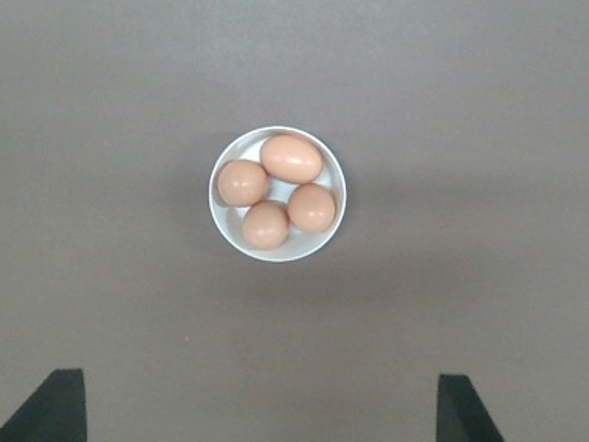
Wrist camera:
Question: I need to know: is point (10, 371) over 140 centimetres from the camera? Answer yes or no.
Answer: no

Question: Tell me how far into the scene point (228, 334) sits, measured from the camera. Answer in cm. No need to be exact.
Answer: about 60 centimetres

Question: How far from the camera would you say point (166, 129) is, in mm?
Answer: about 559 millimetres

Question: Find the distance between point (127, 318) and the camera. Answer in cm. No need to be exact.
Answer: about 60 centimetres

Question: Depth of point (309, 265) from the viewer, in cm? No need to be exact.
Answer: about 58 centimetres

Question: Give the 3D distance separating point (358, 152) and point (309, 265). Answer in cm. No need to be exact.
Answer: about 12 centimetres

